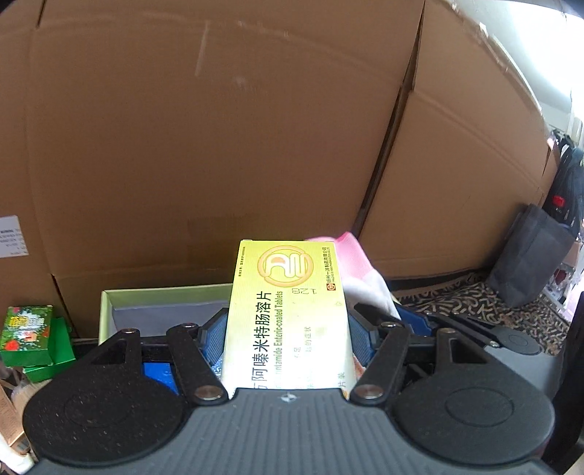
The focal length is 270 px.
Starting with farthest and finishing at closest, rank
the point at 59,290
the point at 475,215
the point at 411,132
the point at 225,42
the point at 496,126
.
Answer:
the point at 475,215
the point at 496,126
the point at 411,132
the point at 59,290
the point at 225,42

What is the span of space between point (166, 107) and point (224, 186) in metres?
0.083

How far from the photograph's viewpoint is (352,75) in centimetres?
20.6

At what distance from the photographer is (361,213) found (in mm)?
310

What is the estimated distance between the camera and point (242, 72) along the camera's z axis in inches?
6.73

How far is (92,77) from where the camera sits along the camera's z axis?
12.2cm

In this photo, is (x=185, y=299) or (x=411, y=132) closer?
(x=185, y=299)

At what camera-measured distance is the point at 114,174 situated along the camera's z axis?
0.171 metres

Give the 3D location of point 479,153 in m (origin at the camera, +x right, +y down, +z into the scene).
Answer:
(0.301, -0.148, 0.330)

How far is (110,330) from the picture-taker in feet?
0.555

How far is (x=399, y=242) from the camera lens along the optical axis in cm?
36.3

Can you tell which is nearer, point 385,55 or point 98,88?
point 98,88

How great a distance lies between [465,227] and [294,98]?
1.336 feet

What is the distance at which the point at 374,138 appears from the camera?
0.848 feet

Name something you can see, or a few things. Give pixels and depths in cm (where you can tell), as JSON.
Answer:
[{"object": "yellow tablet box", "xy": [288, 318], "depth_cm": 13.2}, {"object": "patterned cloth", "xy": [485, 303], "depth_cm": 47.2}, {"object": "open green-rimmed tray", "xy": [106, 314], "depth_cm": 17.2}, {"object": "pink-and-white sock", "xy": [360, 270]}]

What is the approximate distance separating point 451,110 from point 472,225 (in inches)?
10.30

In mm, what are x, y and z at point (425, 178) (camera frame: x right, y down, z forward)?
(178, -89, 312)

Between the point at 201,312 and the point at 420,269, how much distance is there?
0.370 meters
